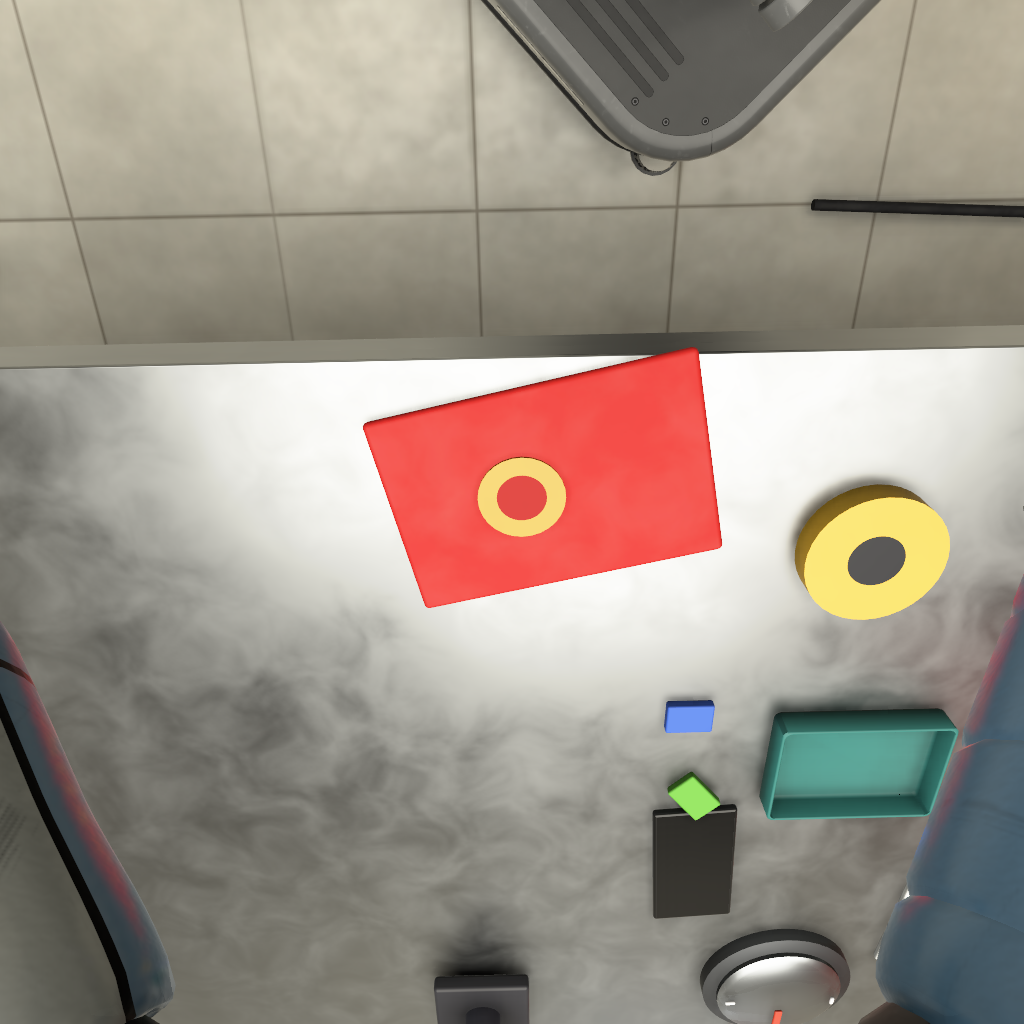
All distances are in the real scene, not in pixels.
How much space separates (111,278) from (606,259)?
2.503 feet

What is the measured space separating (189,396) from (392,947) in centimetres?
58.2

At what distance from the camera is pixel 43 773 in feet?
0.15

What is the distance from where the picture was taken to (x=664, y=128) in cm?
88.1

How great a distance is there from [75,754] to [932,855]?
0.73 metres

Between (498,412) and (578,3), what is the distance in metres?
0.59

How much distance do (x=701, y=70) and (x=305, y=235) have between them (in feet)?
2.00

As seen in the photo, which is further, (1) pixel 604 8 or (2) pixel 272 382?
(1) pixel 604 8

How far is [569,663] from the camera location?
1.971ft

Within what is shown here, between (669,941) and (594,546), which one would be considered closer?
(594,546)

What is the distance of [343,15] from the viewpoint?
103.0 centimetres

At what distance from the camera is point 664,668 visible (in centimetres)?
60.5

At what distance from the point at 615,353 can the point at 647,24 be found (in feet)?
1.82

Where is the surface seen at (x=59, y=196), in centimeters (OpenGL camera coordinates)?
(-66.4, 46.3, -112.9)

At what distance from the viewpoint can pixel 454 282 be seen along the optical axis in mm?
1195

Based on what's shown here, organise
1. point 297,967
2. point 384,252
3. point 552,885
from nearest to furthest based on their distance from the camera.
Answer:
point 552,885, point 297,967, point 384,252

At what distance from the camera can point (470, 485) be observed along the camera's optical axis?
1.700 ft

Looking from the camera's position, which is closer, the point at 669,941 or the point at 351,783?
the point at 351,783

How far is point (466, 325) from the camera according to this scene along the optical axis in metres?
1.23

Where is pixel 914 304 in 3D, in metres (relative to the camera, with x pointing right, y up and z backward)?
(0.640, 0.330, -1.222)

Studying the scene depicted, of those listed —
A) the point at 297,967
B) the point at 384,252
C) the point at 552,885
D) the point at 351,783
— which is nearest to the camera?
the point at 351,783

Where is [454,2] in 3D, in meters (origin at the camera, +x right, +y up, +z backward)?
(-0.077, 0.679, -1.025)

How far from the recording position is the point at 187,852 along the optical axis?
69.6 centimetres
